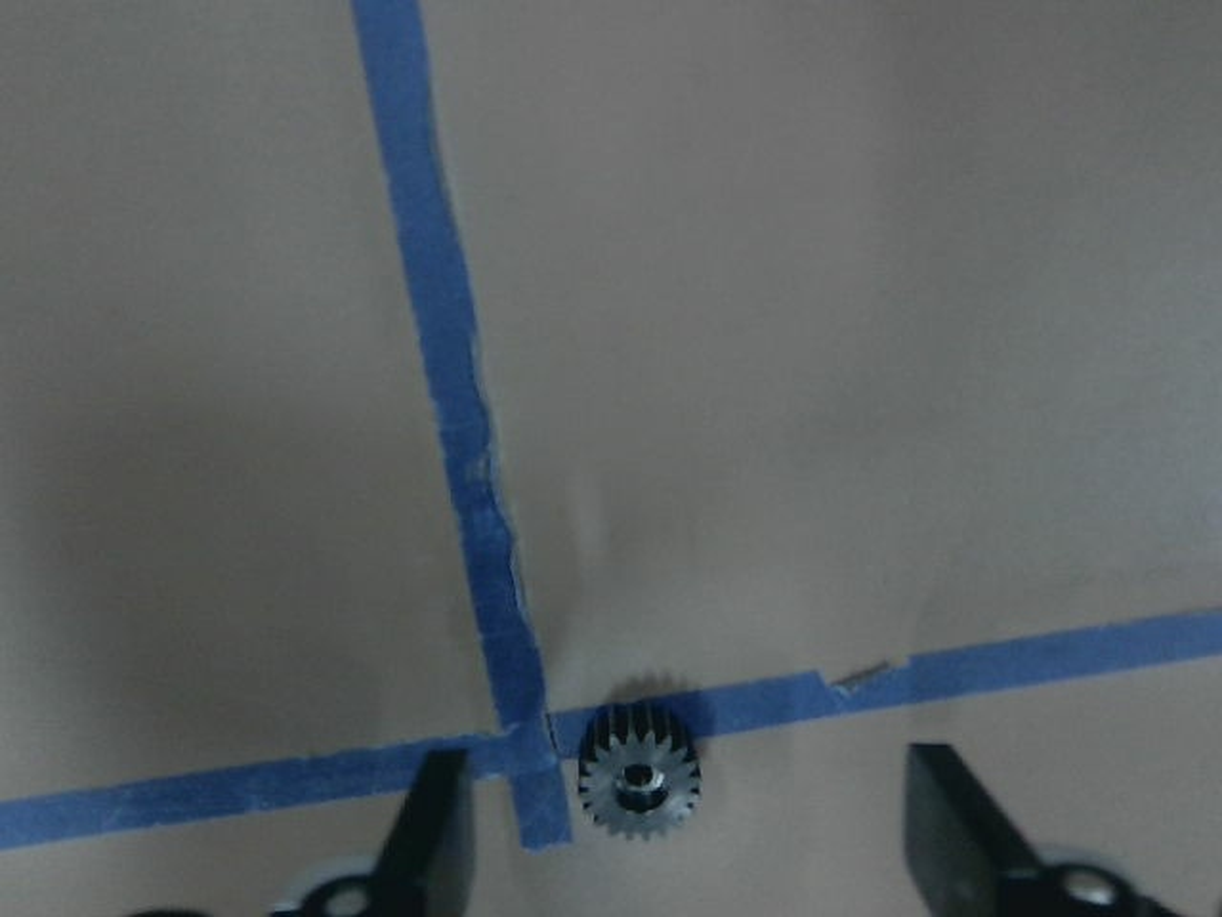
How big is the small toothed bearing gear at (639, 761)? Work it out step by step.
Actual size ≈ 2.4 cm
Edges: (639, 703), (639, 833)
Apparent size = 833 − 703 = 130 px
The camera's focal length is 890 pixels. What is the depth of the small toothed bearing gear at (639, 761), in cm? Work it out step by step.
Depth = focal length × actual size ÷ apparent size = 890 × 2.4 ÷ 130 = 16.4 cm
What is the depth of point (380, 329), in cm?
14.5
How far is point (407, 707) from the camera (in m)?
0.162
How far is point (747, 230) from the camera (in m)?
0.143
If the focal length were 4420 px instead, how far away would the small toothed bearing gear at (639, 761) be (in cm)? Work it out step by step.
Depth = focal length × actual size ÷ apparent size = 4420 × 2.4 ÷ 130 = 81.6 cm
